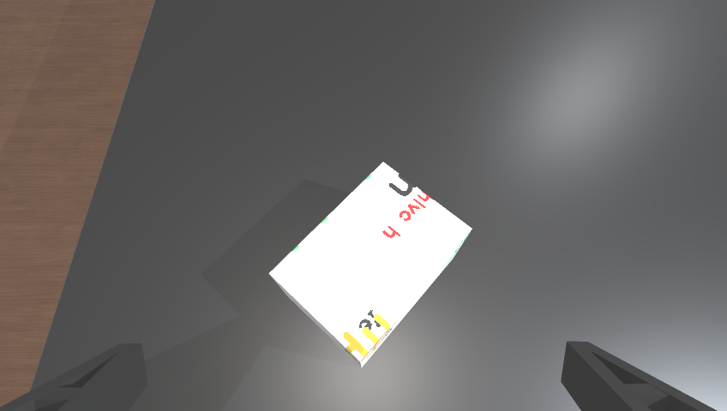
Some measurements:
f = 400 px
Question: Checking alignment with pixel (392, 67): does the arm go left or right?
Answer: Right!

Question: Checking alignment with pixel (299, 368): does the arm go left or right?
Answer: Left!

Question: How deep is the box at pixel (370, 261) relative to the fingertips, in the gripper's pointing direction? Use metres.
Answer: Looks like 0.07 metres.

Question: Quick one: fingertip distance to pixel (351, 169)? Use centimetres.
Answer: Close to 14 centimetres.

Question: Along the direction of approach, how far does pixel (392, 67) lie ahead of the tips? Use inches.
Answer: About 7 inches along the axis.

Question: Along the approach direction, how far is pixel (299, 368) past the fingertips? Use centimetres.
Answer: That'd be 8 centimetres.

